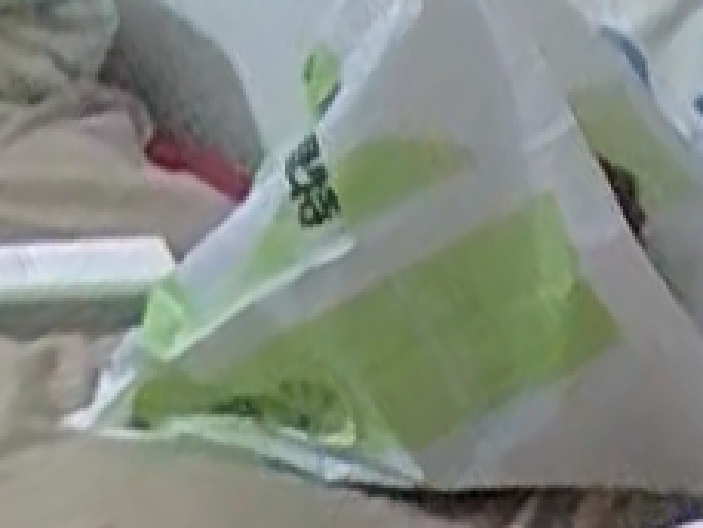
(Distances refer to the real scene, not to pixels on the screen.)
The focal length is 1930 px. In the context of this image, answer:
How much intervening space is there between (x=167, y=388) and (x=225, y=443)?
0.179 ft

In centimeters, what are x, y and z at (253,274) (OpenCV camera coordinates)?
(-4.2, 0.5, 83.4)

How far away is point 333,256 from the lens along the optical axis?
0.797 meters

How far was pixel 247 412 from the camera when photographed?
855 mm

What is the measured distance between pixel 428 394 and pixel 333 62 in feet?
0.481

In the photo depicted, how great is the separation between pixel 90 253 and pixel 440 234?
0.373 m

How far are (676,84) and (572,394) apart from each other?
0.192m

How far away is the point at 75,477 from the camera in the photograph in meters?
0.845

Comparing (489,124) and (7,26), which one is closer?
(489,124)

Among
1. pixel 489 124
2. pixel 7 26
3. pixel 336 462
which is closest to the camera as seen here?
pixel 489 124

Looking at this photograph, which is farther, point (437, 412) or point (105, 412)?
point (105, 412)

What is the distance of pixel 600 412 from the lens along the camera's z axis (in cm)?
78.5

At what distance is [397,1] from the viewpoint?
0.772m

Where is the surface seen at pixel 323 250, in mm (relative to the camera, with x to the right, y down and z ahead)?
(-11, -6, 795)

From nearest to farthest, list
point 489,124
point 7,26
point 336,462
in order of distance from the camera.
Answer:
point 489,124 → point 336,462 → point 7,26

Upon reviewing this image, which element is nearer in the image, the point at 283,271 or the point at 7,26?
the point at 283,271

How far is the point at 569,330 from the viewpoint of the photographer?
774 millimetres

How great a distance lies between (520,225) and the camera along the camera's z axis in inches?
30.19

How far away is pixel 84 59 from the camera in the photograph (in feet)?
4.811

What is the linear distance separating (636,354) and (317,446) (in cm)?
15.0

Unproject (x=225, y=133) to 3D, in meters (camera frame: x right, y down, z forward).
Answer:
(-0.091, -0.095, 1.406)

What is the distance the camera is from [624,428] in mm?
793

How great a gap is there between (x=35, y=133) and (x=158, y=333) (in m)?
0.467
